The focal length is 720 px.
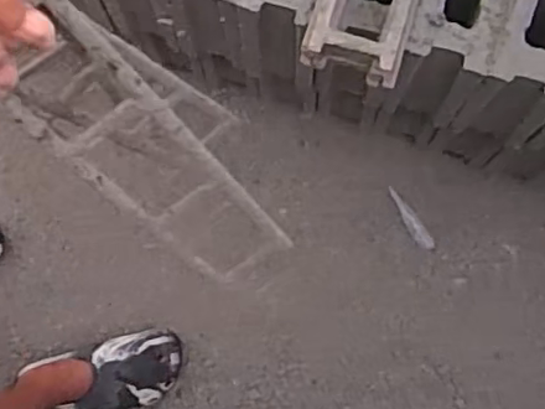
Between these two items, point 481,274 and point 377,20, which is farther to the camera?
point 481,274

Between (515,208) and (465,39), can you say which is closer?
(465,39)

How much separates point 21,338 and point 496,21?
2.915ft

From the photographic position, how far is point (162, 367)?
114.1 centimetres

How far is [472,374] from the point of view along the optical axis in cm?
117.0

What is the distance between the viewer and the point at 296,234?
1.23 meters

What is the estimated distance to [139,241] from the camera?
1.23 m

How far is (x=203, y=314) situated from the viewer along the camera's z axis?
1.19 m

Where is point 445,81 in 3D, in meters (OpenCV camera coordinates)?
(0.200, -0.143, 0.831)

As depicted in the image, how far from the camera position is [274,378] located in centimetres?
117.1

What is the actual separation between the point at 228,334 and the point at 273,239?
0.51 m

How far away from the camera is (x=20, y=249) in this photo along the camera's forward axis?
123.5 centimetres

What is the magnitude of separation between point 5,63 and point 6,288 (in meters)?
0.83

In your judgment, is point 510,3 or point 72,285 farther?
point 72,285

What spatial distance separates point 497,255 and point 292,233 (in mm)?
347

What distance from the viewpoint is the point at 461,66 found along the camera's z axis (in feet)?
2.60

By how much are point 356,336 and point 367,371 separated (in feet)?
0.19

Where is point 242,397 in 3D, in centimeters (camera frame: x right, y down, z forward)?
(-4.9, 31.3, 117.1)

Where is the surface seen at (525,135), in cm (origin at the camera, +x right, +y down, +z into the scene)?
(32.5, -8.8, 91.8)

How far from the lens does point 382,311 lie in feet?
3.91

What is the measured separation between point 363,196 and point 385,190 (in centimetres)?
3.9
